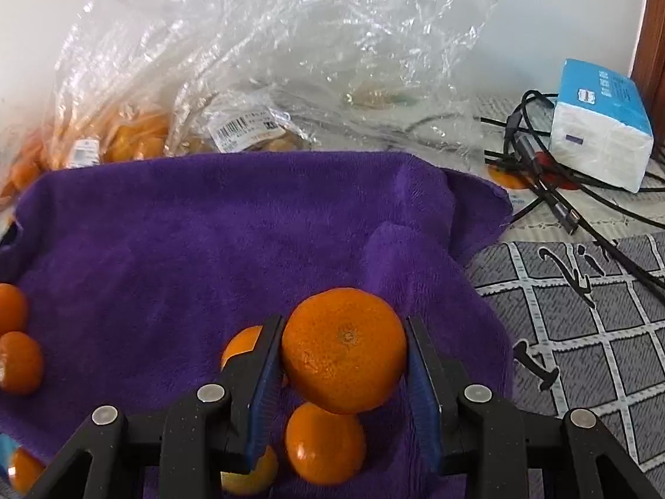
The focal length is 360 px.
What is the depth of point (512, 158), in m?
0.259
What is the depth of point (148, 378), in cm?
15.9
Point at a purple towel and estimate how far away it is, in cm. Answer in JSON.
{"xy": [140, 267], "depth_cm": 20.9}
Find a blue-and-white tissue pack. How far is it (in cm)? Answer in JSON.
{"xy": [601, 132], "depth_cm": 21.7}
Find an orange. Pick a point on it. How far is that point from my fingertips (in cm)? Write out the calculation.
Where the fingertips would meet: at (347, 333), depth ≈ 12.9 cm
Orange: at (342, 338), depth ≈ 9.8 cm
Forward = object depth - fingertip depth = 9.8 - 12.9 = -3.1 cm
Right of the fingertips ≈ -0.2 cm
Down from the fingertips ≈ -0.8 cm
Straight-line distance = √(forward² + right² + down²) = √((-3.1)² + (-0.2)² + (-0.8)²) = 3.2 cm
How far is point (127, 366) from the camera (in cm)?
16.3
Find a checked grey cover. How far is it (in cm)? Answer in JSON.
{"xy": [624, 359], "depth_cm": 14.2}
